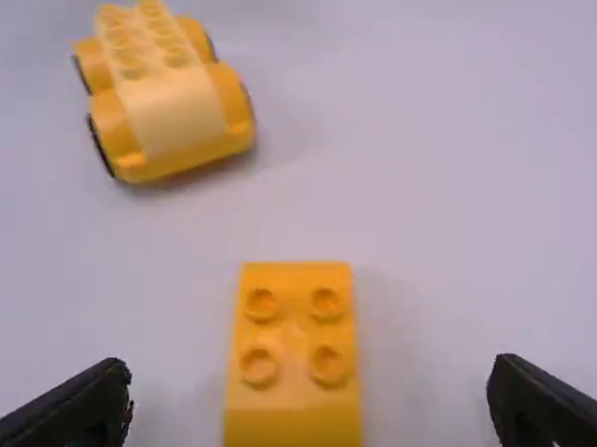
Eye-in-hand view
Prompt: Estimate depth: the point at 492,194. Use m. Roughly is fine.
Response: It's 0.16 m away.

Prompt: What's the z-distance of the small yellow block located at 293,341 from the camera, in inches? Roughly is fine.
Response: About 4 in from the camera.

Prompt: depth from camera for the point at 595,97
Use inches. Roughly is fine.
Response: The camera is 8 in from the point at 595,97.

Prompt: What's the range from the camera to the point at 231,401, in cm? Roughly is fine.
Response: It's roughly 9 cm from the lens.

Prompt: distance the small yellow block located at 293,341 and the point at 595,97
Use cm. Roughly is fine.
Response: roughly 21 cm

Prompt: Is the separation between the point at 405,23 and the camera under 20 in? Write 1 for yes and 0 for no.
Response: 1

